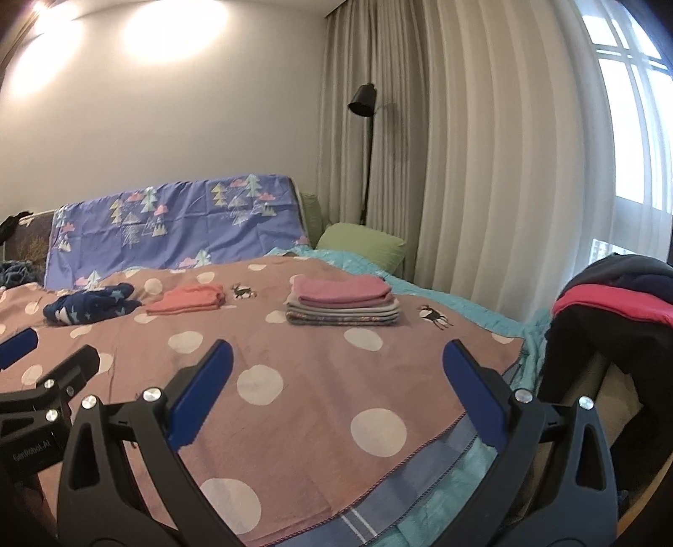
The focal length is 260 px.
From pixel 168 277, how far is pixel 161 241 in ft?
1.30

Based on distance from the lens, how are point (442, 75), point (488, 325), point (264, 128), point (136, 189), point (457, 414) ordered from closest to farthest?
1. point (457, 414)
2. point (488, 325)
3. point (442, 75)
4. point (136, 189)
5. point (264, 128)

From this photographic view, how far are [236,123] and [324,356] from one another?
154.6 cm

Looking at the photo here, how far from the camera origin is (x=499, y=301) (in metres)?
0.85

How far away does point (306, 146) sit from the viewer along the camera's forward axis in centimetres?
166.7

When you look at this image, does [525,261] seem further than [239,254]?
No

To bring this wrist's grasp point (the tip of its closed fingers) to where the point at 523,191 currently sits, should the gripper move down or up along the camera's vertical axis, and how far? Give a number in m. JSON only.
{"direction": "up", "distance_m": 0.300}

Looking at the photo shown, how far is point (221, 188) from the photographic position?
126.7 centimetres

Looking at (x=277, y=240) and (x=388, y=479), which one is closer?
(x=388, y=479)

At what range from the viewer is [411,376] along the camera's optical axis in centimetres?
36.3

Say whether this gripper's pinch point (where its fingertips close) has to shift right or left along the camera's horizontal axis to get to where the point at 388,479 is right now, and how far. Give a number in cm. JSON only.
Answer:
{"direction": "right", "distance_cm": 5.4}

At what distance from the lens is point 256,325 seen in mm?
480

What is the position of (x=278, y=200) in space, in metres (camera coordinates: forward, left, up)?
(1.405, 0.328, 0.363)

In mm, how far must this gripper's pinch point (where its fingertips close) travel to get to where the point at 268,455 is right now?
220

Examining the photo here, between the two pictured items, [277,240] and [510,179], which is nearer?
[510,179]

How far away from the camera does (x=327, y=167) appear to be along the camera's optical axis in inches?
66.00

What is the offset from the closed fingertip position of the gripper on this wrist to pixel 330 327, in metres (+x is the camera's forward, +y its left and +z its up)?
(0.342, 0.013, -0.079)

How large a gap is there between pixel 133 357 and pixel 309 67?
200.1cm

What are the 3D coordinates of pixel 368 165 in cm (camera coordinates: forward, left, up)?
(135.8, -17.8, 55.1)

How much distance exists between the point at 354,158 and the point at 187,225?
99.3 centimetres

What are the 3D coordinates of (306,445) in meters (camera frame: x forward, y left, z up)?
(0.246, 0.035, -0.210)

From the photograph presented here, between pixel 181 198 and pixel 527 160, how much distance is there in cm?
155.0

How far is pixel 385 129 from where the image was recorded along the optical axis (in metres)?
1.16

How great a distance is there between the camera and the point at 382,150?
3.970ft

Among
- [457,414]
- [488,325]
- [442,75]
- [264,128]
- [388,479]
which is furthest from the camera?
[264,128]

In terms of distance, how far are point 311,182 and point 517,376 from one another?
169.5 centimetres

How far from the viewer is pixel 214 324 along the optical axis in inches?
19.09
